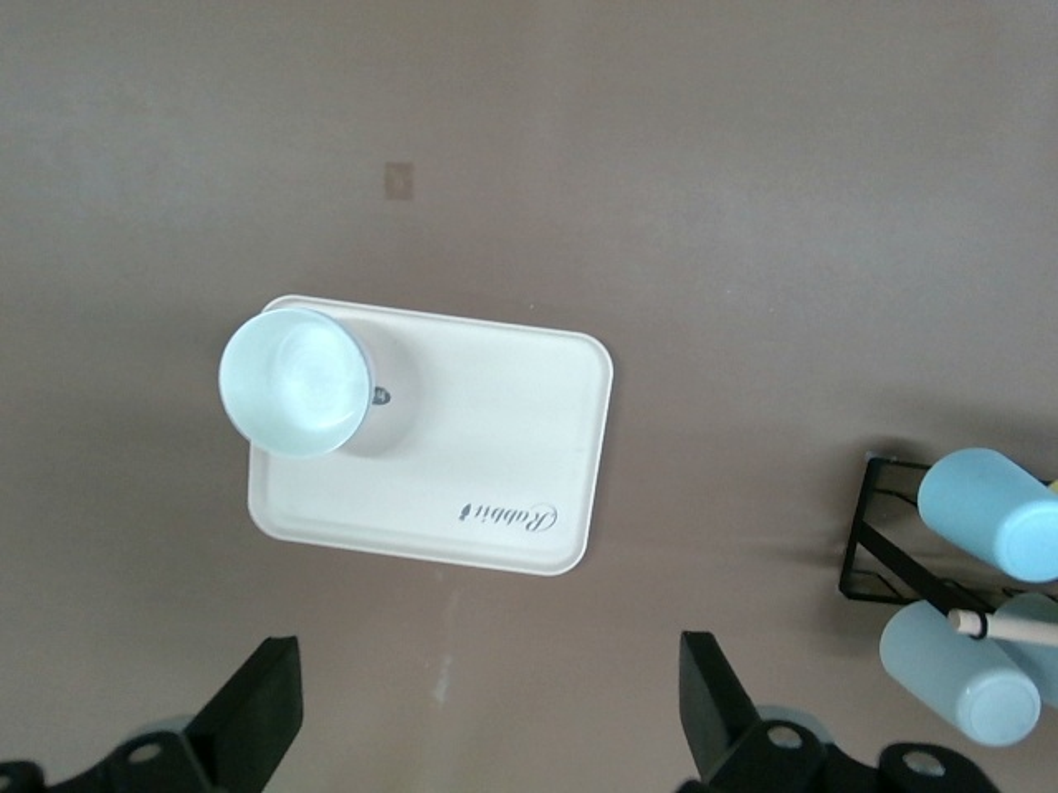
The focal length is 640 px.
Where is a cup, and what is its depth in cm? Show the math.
Pixel: (300, 392)
Opposite edges: (240, 327), (350, 437)
Span in the image = sqrt((350 - 240)^2 + (437 - 327)^2) = 156 px
True span ≈ 12.0 cm
Depth = focal length * true span / span in the image = 640 * 12.0 / 156 = 49.2 cm
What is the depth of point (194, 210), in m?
0.533
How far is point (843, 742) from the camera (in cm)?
61.1
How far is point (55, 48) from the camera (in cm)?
51.2
